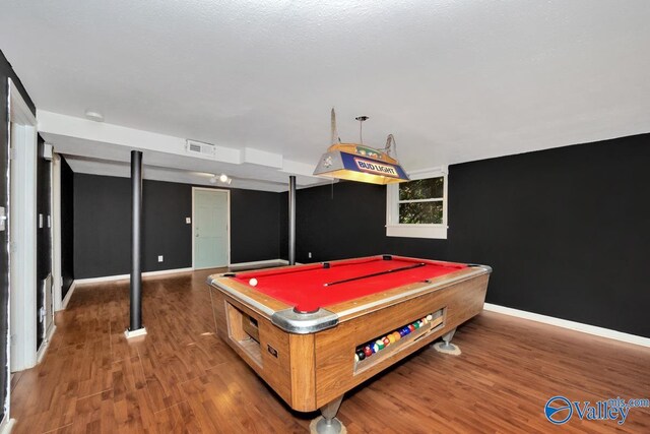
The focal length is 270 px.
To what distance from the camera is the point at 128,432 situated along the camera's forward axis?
1.56m

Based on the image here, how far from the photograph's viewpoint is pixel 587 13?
1250mm

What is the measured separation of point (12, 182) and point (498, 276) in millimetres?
5252

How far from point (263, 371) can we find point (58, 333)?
278 centimetres

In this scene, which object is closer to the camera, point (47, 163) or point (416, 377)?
point (416, 377)

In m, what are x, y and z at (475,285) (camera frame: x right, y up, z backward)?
(1.56, -0.70, -2.79)

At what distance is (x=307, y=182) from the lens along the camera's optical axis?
5.41m

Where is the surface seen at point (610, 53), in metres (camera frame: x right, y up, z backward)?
(1.62, 0.93, -1.53)

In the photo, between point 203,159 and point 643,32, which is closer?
point 643,32

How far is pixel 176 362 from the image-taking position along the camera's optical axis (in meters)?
2.34

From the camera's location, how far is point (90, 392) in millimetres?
1920

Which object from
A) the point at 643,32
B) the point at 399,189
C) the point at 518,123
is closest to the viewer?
the point at 643,32

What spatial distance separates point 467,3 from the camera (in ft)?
3.94

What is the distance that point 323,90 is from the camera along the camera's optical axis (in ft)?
6.56

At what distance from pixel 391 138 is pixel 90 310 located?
175 inches

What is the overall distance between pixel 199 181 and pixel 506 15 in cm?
619

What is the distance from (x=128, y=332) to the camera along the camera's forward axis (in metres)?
2.86

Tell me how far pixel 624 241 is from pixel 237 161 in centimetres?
460

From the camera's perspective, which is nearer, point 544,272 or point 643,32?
point 643,32

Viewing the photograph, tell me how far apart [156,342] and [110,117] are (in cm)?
223

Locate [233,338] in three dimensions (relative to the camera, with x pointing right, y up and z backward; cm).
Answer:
(-69, -91, -202)

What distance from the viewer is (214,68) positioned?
5.65ft

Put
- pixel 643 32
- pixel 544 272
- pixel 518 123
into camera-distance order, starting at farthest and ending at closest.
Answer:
pixel 544 272, pixel 518 123, pixel 643 32
